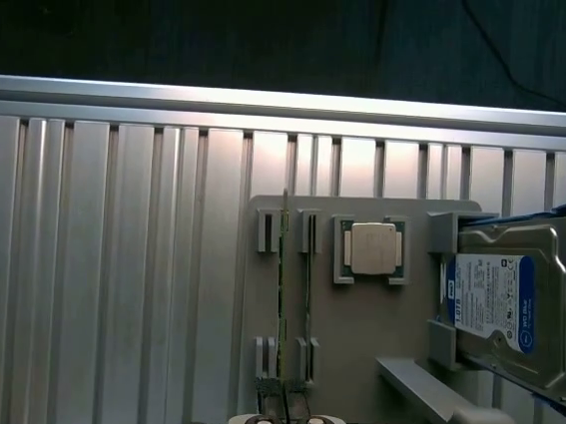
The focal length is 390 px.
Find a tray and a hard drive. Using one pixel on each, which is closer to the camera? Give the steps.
Tray: at (342, 329), depth ≈ 34.1 cm
Hard drive: at (502, 298), depth ≈ 25.5 cm
Comparison: 25.5 < 34.1
Closer: hard drive
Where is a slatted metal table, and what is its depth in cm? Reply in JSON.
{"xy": [94, 298], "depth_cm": 34.2}
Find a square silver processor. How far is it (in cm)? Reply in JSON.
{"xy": [373, 247], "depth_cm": 33.0}
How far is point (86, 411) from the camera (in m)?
0.340
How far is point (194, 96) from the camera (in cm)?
34.9
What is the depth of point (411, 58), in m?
1.232
